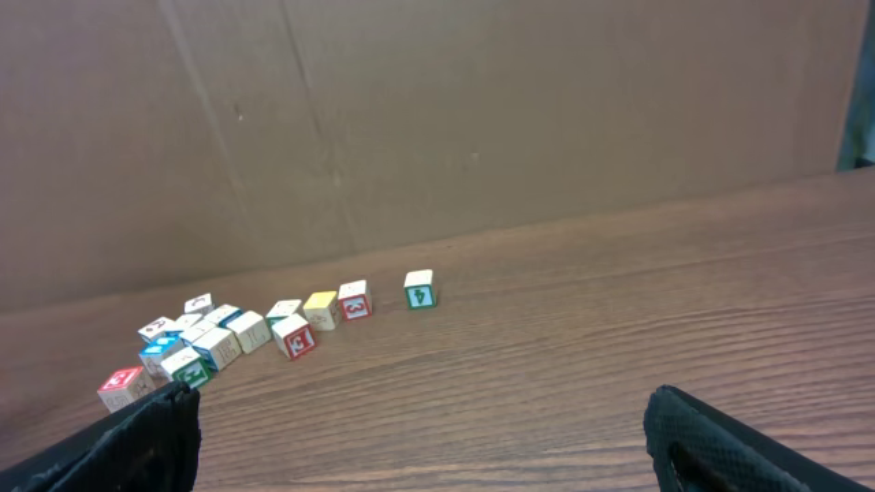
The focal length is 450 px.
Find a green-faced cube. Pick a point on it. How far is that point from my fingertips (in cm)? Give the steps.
Where the fingertips would meet: pixel (432, 407), depth ≈ 9.5 cm
Green-faced cube: pixel (420, 294), depth ≈ 47.7 cm
Ahead = object depth - fingertip depth = 47.7 - 9.5 = 38.2 cm
Right of the fingertips ≈ -1.4 cm
Down from the fingertips ≈ 1.9 cm
Total distance = sqrt(ahead^2 + right^2 + down^2) = sqrt(38.2^2 + (-1.4)^2 + 1.9^2) = 38.3 cm
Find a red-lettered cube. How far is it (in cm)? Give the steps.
Position in the image: (293, 330)
Edge pixels: (285, 318), (304, 353)
Size in the image = sqrt((304 - 285)^2 + (353 - 318)^2) = 40 px
True size ≈ 4.0 cm
Depth = focal length * true size / size in the image = 450 * 4.0 / 40 = 45.0 cm
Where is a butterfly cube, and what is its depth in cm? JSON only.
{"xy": [129, 384], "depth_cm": 40.9}
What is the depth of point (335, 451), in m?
0.329
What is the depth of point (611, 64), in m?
0.536
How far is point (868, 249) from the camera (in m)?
0.418
